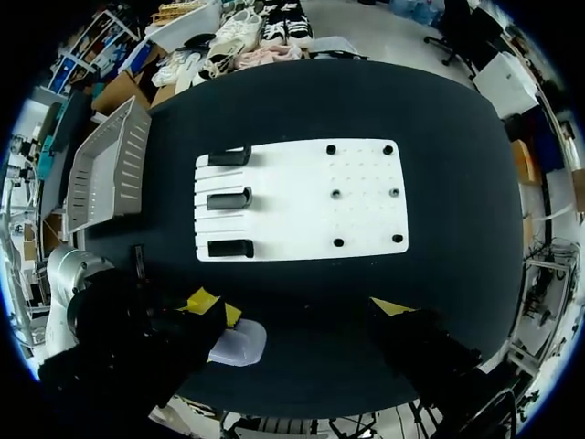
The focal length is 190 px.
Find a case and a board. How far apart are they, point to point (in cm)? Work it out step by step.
Case: at (239, 343), depth ≈ 10.4 cm
Board: at (292, 175), depth ≈ 24.3 cm
Gap across the image ≈ 14.7 cm
Depth gap = 24.3 - 10.4 = 13.9 cm
Total distance = sqrt(gap across the image^2 + depth gap^2) = sqrt(14.7^2 + 13.9^2) = 20.2 cm
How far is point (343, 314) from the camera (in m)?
0.247
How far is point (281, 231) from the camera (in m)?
0.245
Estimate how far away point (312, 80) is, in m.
0.248
